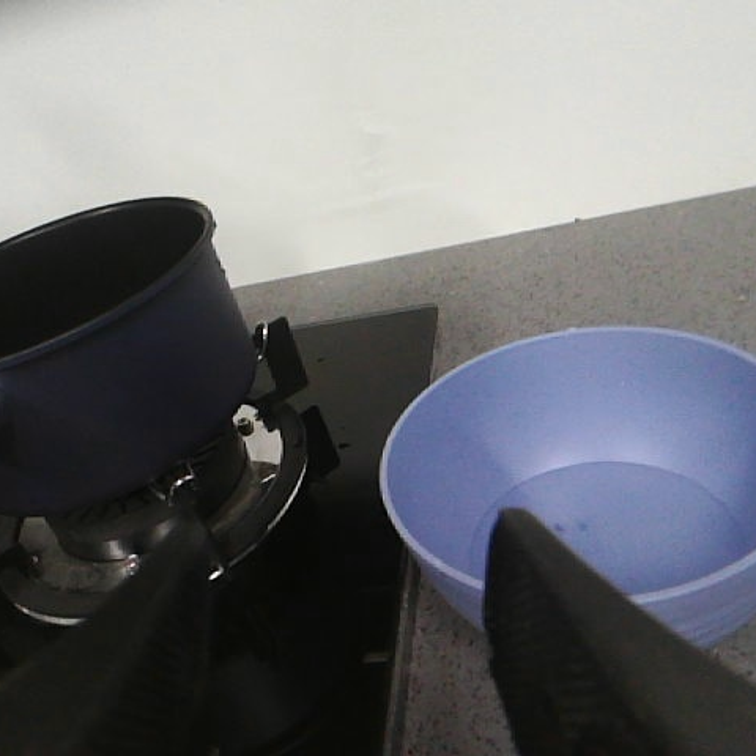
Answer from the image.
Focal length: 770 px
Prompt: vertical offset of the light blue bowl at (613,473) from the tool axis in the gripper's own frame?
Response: down by 3.5 in

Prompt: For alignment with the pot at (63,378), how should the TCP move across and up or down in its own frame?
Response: left by 4.4 in and down by 1.7 in

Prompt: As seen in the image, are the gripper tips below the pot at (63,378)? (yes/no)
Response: yes

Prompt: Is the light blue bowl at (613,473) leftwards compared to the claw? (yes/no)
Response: no

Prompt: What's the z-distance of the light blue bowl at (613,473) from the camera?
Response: 12.9 in

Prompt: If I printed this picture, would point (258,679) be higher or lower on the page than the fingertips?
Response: lower

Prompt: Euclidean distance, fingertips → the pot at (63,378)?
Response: 8.8 in

